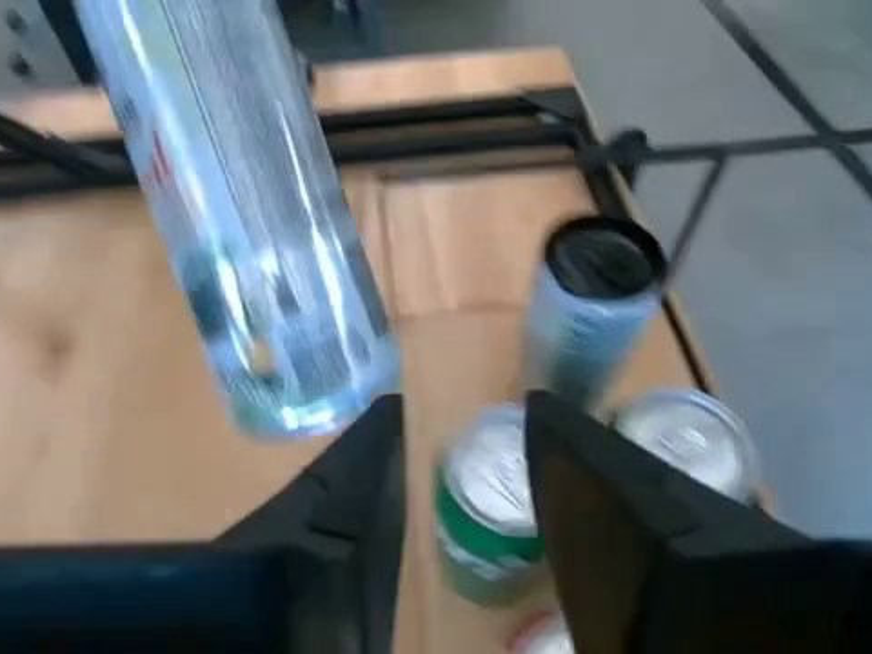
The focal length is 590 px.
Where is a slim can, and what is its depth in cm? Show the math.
Position in the image: (600, 280)
Edge pixels: (533, 291), (643, 326)
Size in the image = √((643 − 533)² + (326 − 291)²) = 115 px
Actual size ≈ 5.2 cm
Distance from the camera = focal length × actual size ÷ size in the image = 590 × 5.2 ÷ 115 = 26.7 cm
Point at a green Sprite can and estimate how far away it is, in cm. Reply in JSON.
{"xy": [485, 524], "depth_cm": 23.7}
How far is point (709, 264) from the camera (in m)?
1.691
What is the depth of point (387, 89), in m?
0.738
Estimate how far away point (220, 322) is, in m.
0.177
